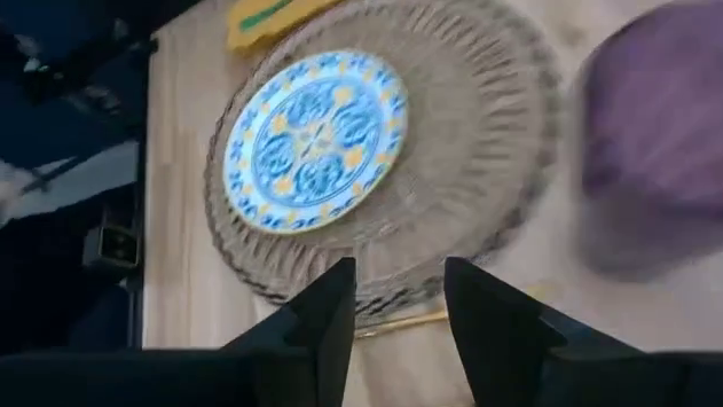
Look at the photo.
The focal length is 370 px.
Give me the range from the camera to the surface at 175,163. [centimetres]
45.3 cm
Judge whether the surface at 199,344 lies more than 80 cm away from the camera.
no
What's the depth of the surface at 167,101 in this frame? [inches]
20.0 in
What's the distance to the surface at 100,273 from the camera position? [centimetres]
42.7 cm
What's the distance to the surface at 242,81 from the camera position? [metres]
0.458 m
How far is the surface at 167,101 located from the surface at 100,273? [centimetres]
23.9 cm
